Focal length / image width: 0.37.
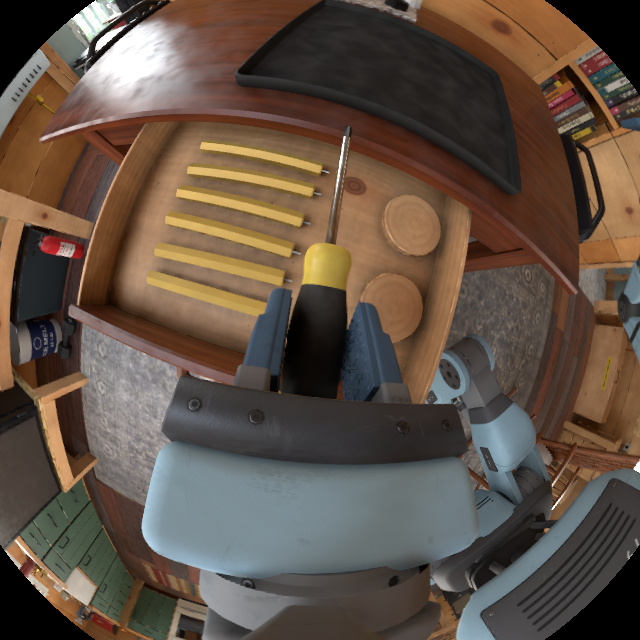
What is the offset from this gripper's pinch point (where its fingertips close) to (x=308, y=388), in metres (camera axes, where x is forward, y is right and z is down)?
(-0.015, -0.005, 0.034)

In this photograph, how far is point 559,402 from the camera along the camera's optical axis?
127.4 cm

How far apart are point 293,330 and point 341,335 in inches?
0.99

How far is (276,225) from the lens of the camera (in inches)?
10.93

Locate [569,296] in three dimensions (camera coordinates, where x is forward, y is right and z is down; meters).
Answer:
(1.183, 2.118, -0.200)

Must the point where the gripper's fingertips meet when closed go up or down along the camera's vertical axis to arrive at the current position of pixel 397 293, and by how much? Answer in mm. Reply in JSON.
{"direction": "up", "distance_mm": 35}

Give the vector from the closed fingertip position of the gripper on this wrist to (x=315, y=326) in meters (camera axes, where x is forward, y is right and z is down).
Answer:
(-0.015, -0.002, 0.002)

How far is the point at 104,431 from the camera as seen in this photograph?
0.859 m

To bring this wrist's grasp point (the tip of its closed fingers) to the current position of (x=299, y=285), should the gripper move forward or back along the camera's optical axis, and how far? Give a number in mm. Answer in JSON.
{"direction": "forward", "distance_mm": 156}

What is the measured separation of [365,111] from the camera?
172 millimetres

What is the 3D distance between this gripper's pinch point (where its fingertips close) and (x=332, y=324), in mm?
14

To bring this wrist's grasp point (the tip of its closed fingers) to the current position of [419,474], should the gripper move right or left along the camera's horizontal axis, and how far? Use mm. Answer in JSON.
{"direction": "right", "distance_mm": 28}

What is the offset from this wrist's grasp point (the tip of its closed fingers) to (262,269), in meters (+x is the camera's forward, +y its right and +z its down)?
(0.132, -0.066, -0.060)

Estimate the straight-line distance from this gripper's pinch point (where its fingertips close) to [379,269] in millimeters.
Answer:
195

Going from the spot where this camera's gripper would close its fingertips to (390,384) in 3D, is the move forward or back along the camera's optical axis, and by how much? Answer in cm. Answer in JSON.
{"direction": "back", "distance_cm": 5.0}

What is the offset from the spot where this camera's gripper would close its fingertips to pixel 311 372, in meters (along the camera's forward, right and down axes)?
(-0.015, -0.004, 0.025)

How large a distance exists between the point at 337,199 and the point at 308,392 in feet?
0.365

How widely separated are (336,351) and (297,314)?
0.028 m

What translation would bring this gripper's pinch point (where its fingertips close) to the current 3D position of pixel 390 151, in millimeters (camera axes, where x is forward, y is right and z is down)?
(53, 70, -168)

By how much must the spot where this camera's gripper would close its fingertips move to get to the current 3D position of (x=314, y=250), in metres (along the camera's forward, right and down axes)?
(-0.011, -0.002, -0.038)
